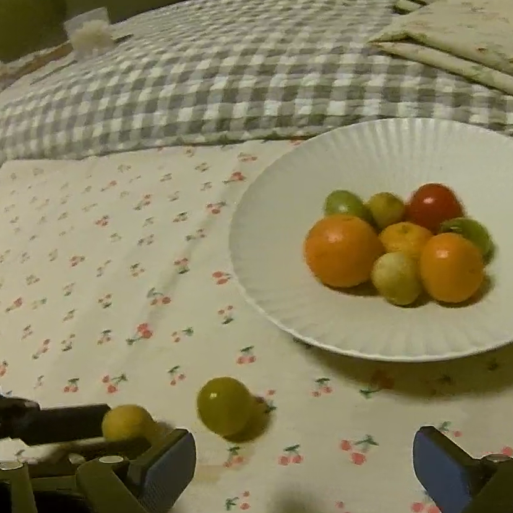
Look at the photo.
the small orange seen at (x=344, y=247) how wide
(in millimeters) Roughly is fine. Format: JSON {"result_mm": 39}
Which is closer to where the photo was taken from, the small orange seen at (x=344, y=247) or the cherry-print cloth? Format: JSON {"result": "small orange"}
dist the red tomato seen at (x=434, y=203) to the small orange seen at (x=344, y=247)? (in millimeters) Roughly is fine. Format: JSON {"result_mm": 68}
